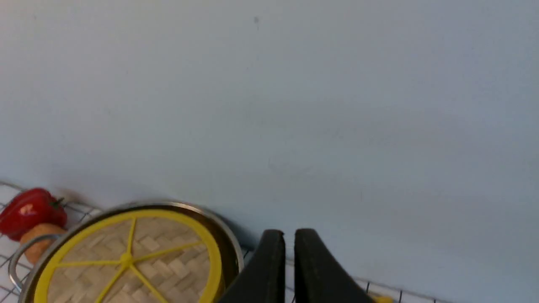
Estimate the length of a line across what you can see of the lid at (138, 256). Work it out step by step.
Physical size ≈ 20.3 cm
Edge pixels: (51, 256), (219, 256)
Apparent size = 219 - 51 = 168 px
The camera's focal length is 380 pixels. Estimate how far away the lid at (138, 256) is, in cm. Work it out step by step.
Distance from the camera = focal length · physical size / apparent size = 380 · 20.3 / 168 = 45.9 cm
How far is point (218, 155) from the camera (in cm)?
47.7
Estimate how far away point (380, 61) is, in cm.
33.3
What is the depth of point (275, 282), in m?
0.089
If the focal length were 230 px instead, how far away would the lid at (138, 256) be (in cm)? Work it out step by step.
Distance from the camera = focal length · physical size / apparent size = 230 · 20.3 / 168 = 27.8 cm
